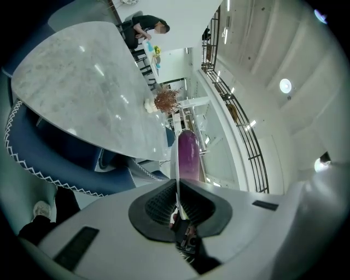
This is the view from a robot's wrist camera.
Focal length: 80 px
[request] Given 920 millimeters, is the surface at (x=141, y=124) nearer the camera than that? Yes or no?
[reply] yes
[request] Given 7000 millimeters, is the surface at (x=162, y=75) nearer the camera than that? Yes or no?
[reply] yes
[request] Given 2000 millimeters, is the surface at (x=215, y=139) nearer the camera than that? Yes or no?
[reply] no
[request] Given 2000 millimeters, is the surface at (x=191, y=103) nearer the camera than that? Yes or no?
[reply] no
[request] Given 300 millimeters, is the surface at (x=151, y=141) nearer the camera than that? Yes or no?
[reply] no
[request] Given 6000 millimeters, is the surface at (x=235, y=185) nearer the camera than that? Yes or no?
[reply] yes
